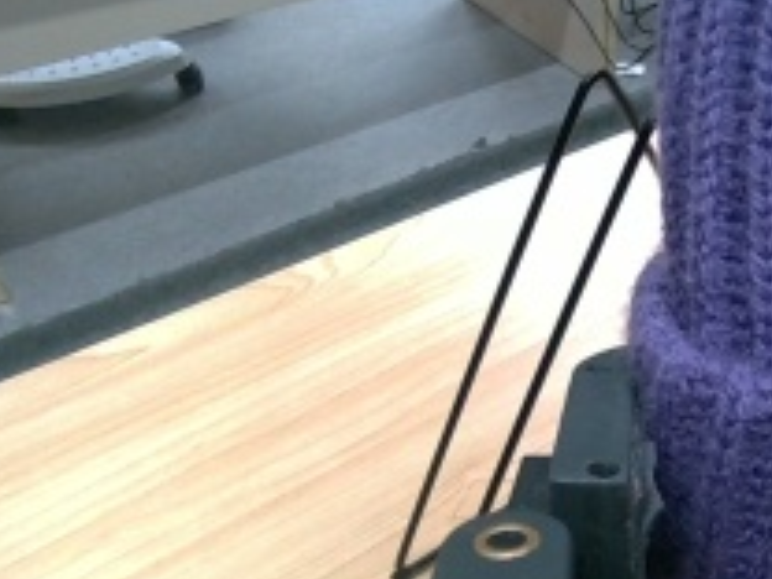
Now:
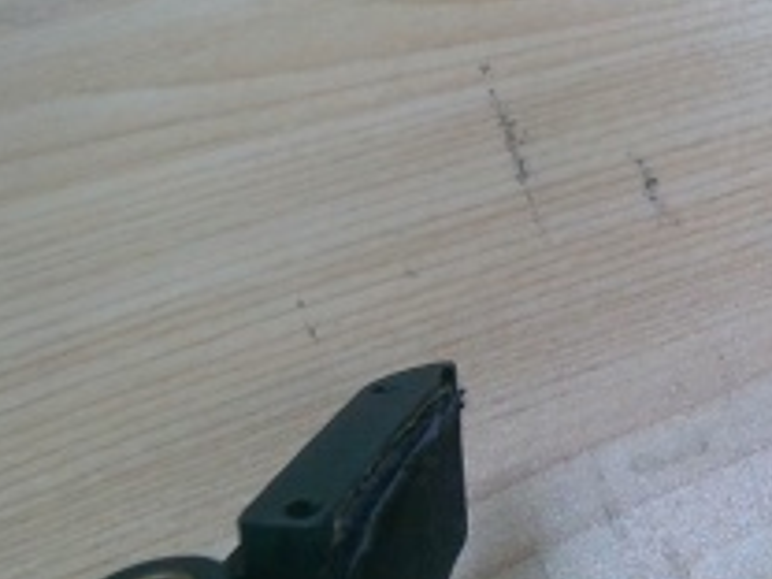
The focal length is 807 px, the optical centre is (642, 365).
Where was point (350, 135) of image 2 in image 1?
out of view
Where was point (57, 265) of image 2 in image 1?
out of view
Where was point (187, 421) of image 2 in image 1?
out of view
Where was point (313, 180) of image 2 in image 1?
out of view
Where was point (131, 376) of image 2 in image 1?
out of view
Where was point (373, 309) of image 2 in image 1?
out of view
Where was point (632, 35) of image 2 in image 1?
out of view
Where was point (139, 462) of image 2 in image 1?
out of view
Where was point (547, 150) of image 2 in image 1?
out of view
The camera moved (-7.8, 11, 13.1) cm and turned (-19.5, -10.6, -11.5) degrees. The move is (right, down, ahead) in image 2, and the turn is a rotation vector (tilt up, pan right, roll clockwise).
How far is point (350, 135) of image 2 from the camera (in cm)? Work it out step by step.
Match in image 1: out of view, so can't triangulate
Depth ≈ 14.9 cm
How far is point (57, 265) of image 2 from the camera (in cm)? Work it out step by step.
Match in image 1: out of view, so can't triangulate
Depth ≈ 13.9 cm
